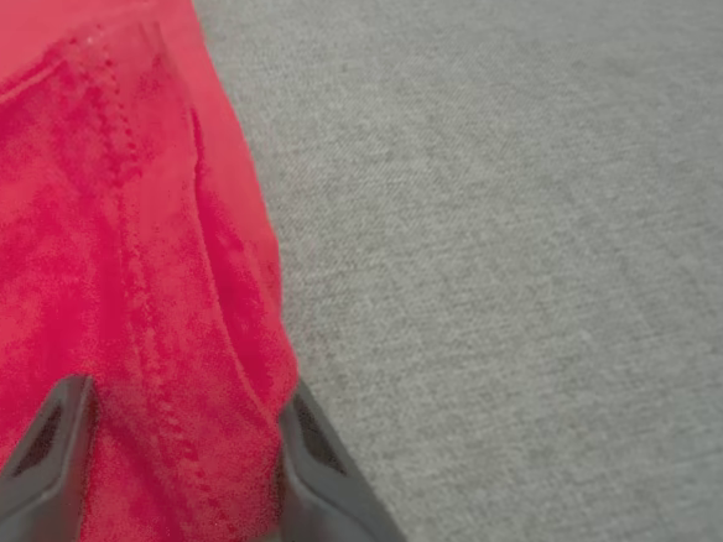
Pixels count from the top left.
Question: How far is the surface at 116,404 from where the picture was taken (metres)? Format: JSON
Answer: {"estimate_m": 0.091}

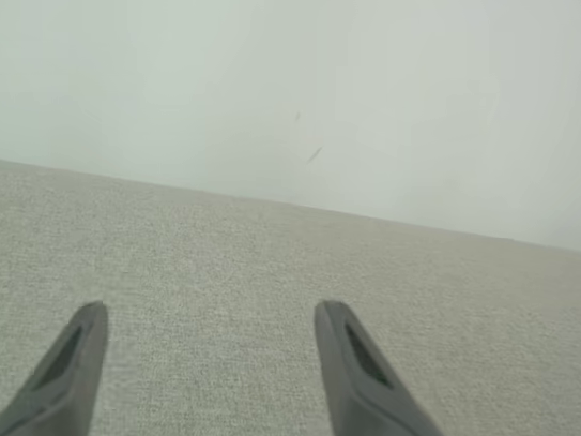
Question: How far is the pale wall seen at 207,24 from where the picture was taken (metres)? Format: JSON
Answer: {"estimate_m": 0.537}

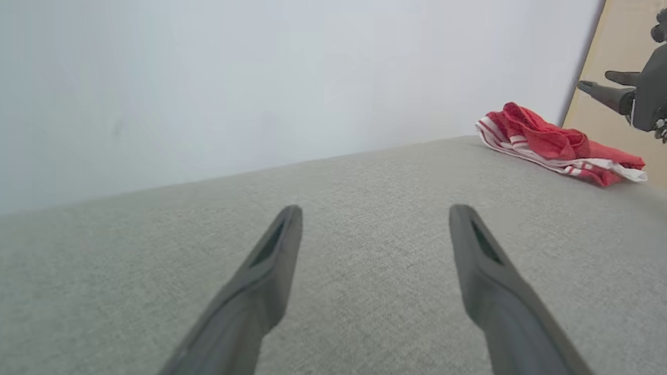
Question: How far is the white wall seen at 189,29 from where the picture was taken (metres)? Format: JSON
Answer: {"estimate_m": 0.404}

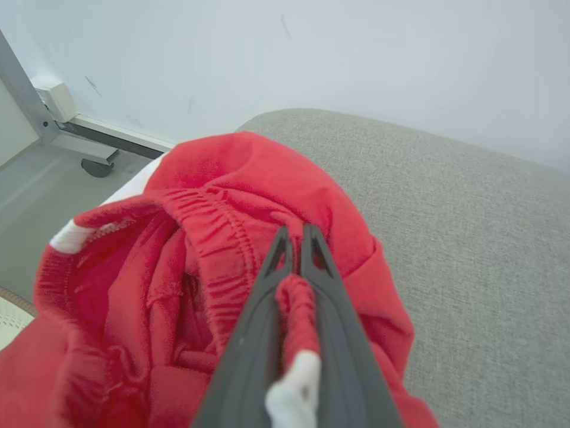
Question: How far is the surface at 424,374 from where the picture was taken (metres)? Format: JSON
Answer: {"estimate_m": 0.125}

